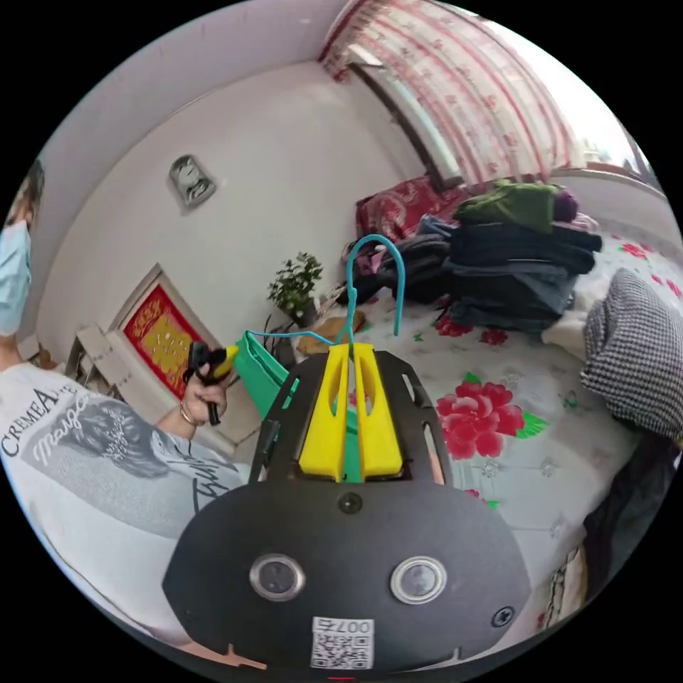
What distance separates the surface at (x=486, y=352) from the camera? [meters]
0.44
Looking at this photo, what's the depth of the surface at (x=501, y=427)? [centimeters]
29
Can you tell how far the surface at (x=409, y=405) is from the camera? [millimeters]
78
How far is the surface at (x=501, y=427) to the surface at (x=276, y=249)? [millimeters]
1605
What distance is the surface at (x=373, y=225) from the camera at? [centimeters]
129
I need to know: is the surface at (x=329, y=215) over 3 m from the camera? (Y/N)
N
